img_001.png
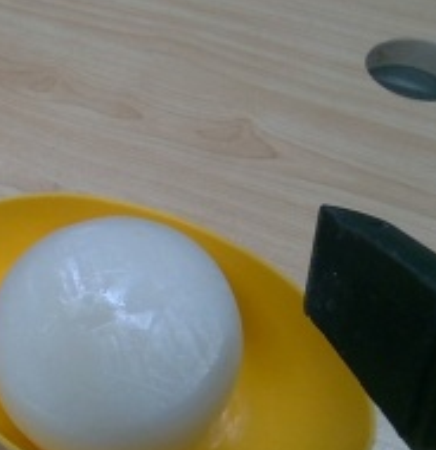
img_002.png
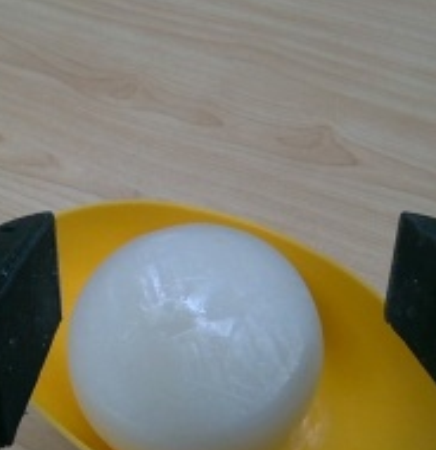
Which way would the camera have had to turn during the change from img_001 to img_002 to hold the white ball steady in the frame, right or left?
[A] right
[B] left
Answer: [A] right
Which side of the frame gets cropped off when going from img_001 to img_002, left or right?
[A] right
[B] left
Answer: [A] right
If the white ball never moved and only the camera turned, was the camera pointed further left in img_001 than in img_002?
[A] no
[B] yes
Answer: [A] no
